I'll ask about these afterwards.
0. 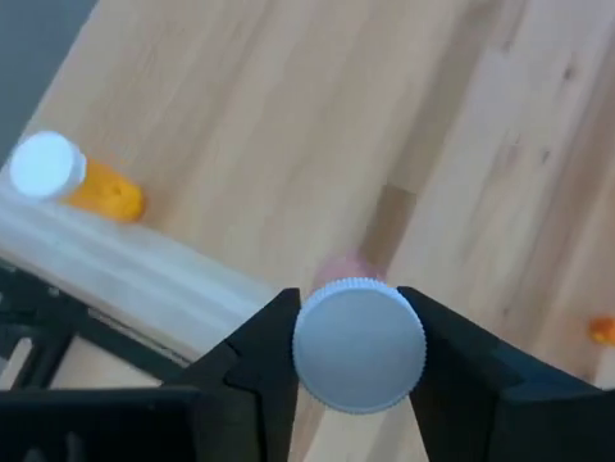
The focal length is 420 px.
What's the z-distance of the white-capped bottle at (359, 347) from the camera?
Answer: 3.1in
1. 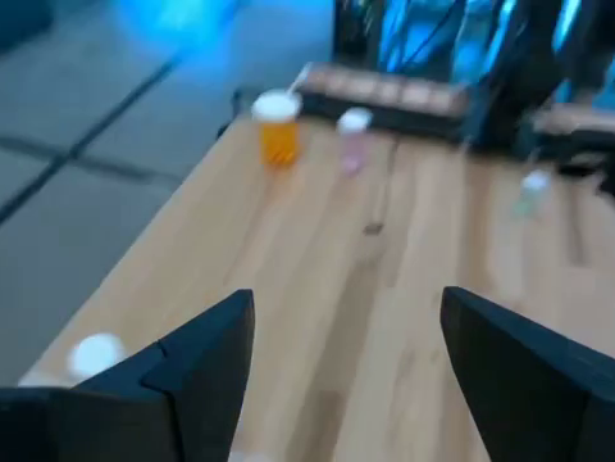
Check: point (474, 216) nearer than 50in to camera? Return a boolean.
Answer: true
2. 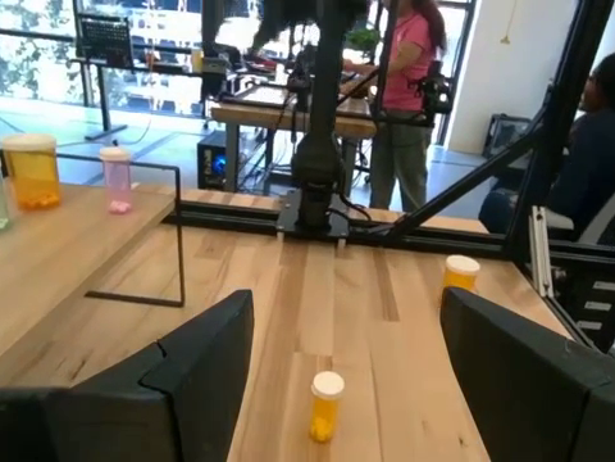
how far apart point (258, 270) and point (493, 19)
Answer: 200.7in
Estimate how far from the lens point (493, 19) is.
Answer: 180.5in
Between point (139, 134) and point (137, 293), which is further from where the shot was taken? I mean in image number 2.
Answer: point (139, 134)
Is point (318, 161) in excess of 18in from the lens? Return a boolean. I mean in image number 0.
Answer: false
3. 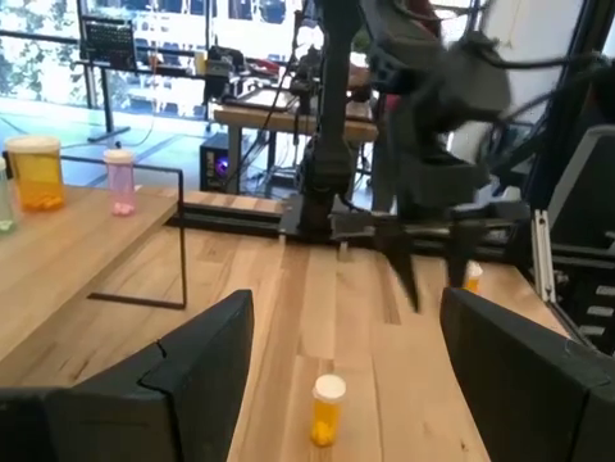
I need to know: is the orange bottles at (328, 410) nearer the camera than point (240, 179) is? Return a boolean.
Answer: true
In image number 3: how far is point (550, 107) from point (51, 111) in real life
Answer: 196.1in
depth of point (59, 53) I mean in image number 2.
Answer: 164.4in
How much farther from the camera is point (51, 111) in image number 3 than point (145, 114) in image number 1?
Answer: 84.4in
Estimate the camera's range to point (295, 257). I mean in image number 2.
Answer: 26.8in
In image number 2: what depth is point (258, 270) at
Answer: 24.8in
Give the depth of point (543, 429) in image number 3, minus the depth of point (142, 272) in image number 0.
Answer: -5.7in
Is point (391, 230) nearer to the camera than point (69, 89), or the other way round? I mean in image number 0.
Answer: point (69, 89)
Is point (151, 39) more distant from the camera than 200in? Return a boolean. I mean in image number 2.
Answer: false
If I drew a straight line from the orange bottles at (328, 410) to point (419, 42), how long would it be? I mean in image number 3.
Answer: 14.2in
